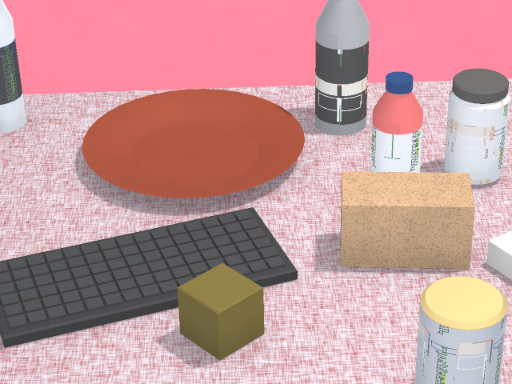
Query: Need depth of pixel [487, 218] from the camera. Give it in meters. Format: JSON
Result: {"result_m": 1.37}
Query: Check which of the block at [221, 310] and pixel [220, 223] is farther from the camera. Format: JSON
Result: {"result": "pixel [220, 223]"}
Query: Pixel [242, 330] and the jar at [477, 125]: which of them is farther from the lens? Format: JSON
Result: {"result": "jar at [477, 125]"}
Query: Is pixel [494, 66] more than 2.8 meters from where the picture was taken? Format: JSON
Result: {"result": false}
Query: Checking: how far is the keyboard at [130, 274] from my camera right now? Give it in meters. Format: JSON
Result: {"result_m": 1.26}
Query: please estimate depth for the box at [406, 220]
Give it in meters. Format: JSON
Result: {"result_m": 1.26}
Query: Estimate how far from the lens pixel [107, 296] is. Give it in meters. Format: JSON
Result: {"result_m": 1.23}
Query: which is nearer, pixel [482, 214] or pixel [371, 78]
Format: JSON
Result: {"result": "pixel [482, 214]"}
